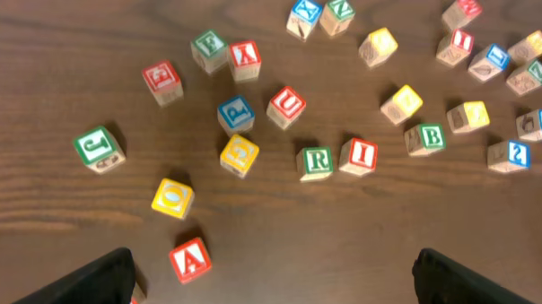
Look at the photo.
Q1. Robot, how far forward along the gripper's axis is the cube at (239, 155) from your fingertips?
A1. About 194 mm.

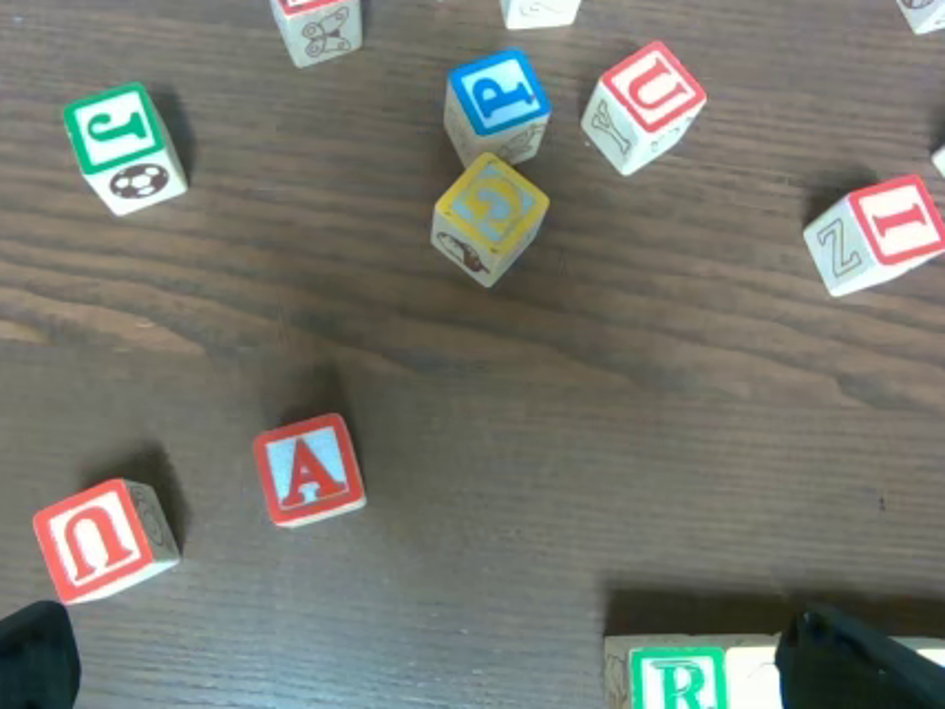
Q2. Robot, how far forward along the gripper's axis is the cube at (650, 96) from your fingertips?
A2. About 212 mm.

